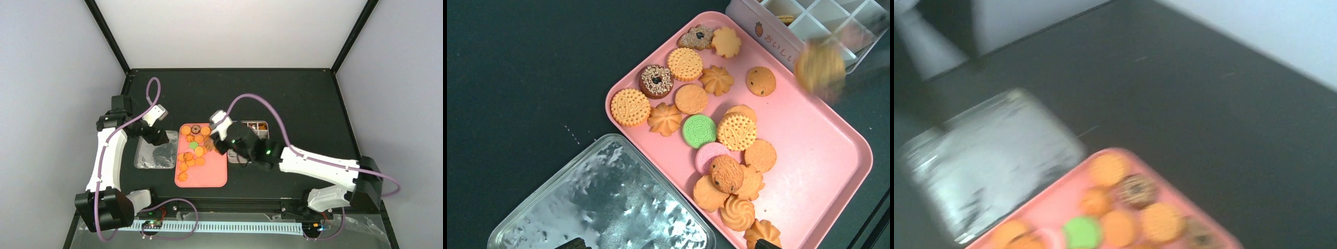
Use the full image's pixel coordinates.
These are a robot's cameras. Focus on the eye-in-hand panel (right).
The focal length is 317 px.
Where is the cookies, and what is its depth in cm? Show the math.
Position in the image: (1082, 233)
Edge pixels: (1064, 233), (1101, 233)
Size in pixels = 1101 − 1064 = 37 px
Actual size ≈ 4.1 cm
Distance = focal length × actual size / size in pixels = 317 × 4.1 / 37 = 35.1 cm
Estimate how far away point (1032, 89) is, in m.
0.51
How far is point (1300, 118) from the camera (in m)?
0.49
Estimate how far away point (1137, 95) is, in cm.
51.0
